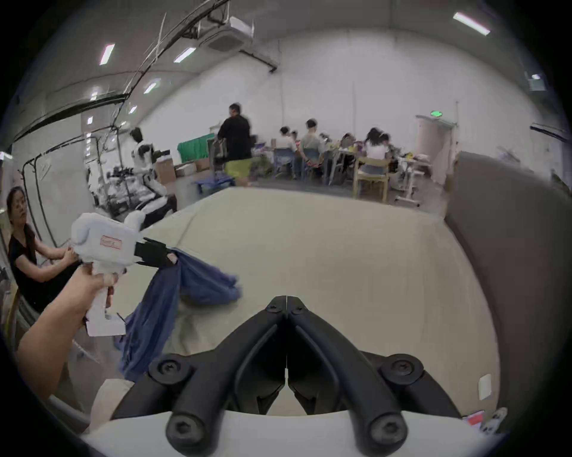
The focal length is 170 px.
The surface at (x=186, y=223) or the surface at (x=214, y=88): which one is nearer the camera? The surface at (x=186, y=223) is in front.
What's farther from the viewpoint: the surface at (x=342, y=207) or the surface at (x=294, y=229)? The surface at (x=342, y=207), I'd say.
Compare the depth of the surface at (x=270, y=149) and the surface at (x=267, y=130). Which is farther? The surface at (x=267, y=130), by depth.
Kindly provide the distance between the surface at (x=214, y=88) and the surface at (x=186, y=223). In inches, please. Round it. 333 inches or so.
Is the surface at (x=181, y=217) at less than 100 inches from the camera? yes
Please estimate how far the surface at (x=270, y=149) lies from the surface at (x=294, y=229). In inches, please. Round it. Around 155 inches.
